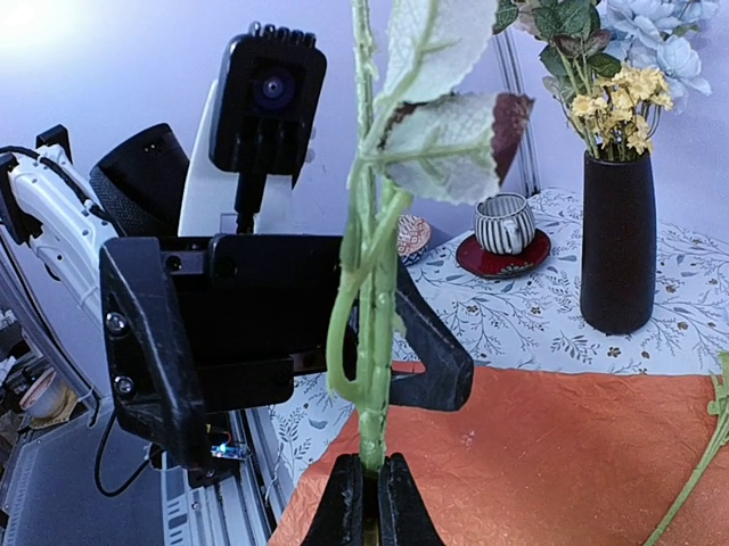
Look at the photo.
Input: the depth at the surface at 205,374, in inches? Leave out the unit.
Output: 5.1
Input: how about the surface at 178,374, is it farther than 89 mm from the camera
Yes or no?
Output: no
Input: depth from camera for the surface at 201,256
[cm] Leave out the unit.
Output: 13.2
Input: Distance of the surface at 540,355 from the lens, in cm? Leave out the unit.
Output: 41.9
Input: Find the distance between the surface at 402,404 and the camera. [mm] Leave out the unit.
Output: 120
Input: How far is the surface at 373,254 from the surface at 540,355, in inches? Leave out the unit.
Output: 16.3
